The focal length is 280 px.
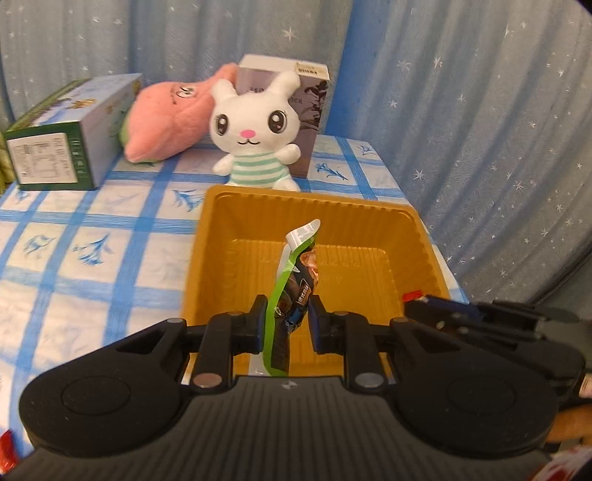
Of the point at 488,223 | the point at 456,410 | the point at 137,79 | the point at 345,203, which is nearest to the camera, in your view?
the point at 456,410

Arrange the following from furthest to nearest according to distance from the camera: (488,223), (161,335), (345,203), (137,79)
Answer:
1. (488,223)
2. (137,79)
3. (345,203)
4. (161,335)

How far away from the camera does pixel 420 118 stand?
1.795 ft

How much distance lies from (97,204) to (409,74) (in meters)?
0.67

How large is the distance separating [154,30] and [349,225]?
2.212 ft

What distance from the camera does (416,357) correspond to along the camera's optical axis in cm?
6.7

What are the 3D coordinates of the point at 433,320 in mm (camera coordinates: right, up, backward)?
(108, -65, -179)

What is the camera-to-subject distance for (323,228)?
0.35m

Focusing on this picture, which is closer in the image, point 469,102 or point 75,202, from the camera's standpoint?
point 75,202

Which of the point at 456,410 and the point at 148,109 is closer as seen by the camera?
the point at 456,410

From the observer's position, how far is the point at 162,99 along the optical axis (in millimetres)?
383

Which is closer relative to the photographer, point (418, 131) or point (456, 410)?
point (456, 410)

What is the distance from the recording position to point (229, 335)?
0.275ft

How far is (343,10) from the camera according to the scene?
41.5 centimetres

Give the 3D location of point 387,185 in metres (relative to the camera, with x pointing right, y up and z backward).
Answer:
(0.194, 0.097, -0.513)

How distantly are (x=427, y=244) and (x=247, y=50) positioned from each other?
54.7cm

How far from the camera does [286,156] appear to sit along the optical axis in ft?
1.18

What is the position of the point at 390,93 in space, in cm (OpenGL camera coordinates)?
(24.0, 33.1, -55.8)

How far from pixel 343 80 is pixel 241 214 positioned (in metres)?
0.44

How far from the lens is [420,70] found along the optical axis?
1.592ft

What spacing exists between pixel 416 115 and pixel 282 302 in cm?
59.2

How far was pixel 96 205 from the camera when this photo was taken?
13.85 inches

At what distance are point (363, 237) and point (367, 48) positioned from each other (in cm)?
44.8
